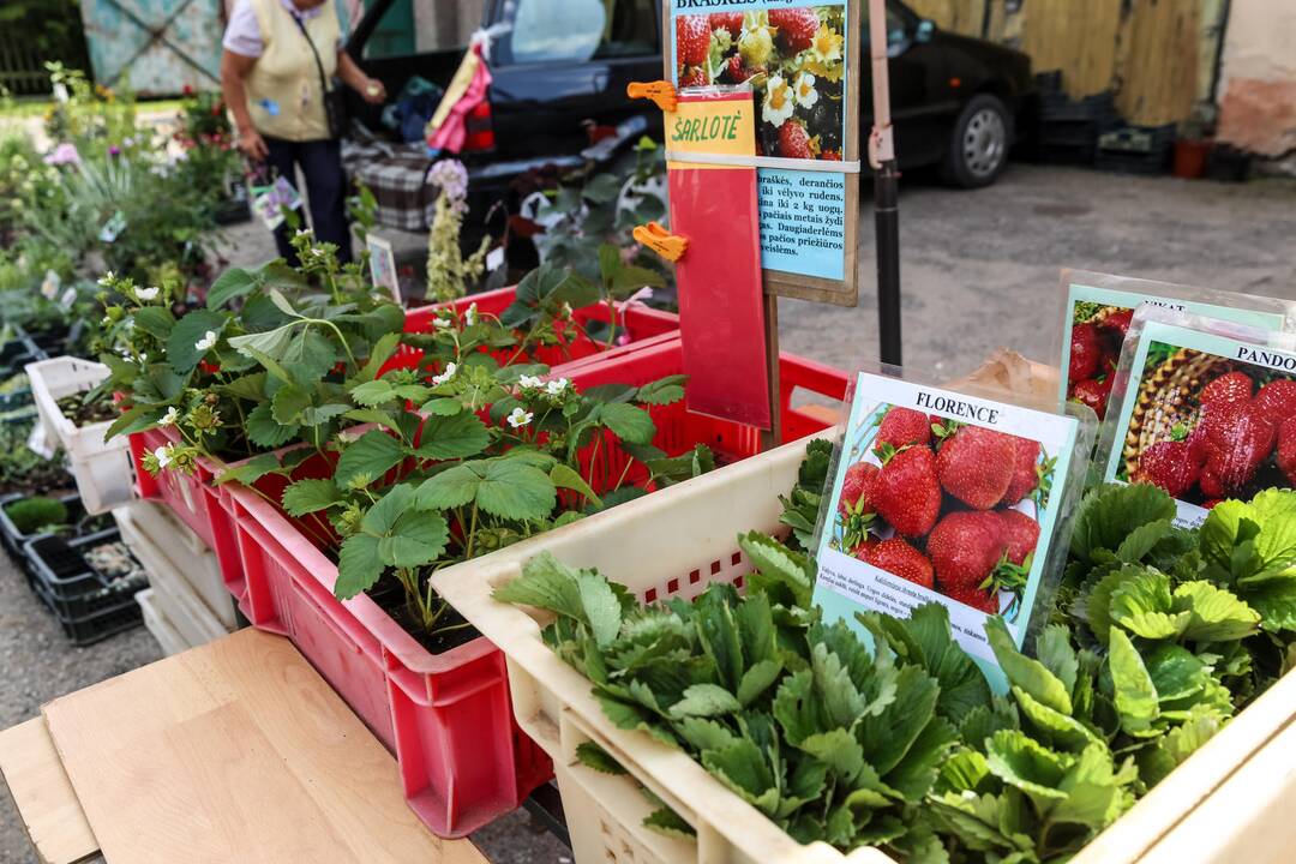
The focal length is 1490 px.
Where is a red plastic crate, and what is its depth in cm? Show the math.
Location: (471, 675)
Opposite edges: (352, 706), (797, 359)
Span in the image = sqrt((797 - 352)^2 + (706 - 359)^2) = 564 px
Actual span ≈ 43.8 cm
Distance = focal length * actual span / span in the image = 1490 * 43.8 / 564 = 115.7 cm
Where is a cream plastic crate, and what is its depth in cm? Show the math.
Location: (83, 441)
Opposite edges: (49, 359), (115, 505)
Span in the image = sqrt((115 - 49)^2 + (505 - 359)^2) = 160 px
Actual span ≈ 21.0 cm
Distance = focal length * actual span / span in the image = 1490 * 21.0 / 160 = 195.6 cm
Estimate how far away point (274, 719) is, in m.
1.235
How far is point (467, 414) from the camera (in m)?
1.293
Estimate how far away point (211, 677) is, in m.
1.293
